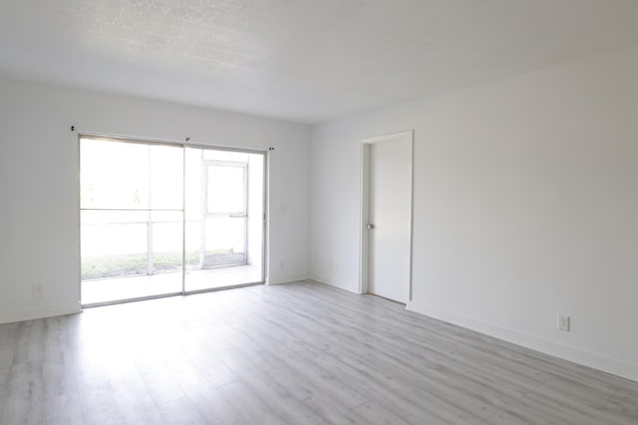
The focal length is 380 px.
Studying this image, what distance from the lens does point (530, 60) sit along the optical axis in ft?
10.6

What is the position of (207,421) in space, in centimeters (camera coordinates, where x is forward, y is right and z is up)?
(230, -68, -128)

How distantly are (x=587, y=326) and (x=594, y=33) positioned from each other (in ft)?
7.58

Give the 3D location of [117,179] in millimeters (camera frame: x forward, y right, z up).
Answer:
(5617, -3013, 491)

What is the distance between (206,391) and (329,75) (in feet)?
9.73

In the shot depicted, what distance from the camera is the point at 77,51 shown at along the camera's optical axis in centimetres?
318

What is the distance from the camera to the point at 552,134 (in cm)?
336

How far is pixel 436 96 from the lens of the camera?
434cm

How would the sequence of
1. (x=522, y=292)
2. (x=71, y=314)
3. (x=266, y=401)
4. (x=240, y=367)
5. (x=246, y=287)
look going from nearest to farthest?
(x=266, y=401)
(x=240, y=367)
(x=522, y=292)
(x=71, y=314)
(x=246, y=287)

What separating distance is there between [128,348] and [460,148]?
386 cm

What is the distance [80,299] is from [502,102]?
5.15 metres

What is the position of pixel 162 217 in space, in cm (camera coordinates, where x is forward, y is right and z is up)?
(625, -259, -8)

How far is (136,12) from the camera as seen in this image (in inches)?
98.4

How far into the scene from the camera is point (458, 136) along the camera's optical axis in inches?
163

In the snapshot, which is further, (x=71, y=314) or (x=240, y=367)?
(x=71, y=314)

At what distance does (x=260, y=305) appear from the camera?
4.82m

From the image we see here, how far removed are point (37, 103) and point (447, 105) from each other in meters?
4.54

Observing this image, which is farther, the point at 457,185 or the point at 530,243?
the point at 457,185

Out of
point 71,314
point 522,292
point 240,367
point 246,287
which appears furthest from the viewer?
point 246,287

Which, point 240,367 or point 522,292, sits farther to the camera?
point 522,292

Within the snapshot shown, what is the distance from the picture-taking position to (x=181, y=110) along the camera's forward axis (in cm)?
508

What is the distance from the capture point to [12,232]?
406 cm

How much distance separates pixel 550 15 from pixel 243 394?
3264 millimetres
